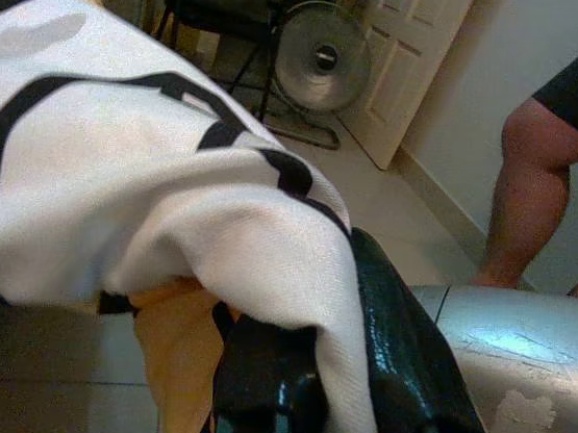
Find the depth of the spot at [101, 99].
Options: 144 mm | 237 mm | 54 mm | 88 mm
88 mm
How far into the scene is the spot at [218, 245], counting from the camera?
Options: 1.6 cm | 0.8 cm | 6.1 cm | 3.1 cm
6.1 cm
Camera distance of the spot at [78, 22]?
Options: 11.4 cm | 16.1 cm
11.4 cm
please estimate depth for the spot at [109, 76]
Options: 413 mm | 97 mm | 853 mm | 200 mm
97 mm
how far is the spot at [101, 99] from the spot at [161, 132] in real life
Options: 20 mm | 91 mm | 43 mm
20 mm
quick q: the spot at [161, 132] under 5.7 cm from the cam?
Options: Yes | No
No
